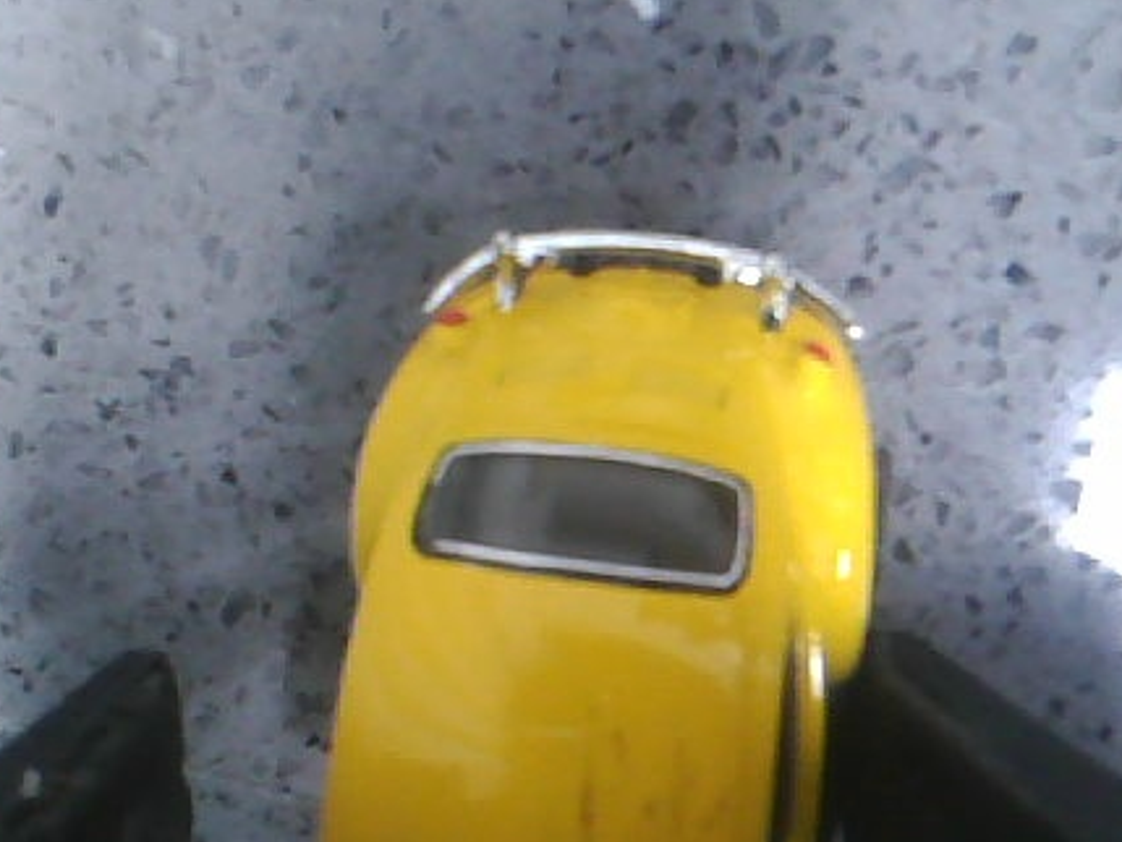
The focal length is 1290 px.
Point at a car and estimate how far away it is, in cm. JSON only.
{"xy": [613, 537], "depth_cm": 9.0}
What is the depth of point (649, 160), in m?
0.12
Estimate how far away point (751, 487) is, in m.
0.09
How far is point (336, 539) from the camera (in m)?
0.14
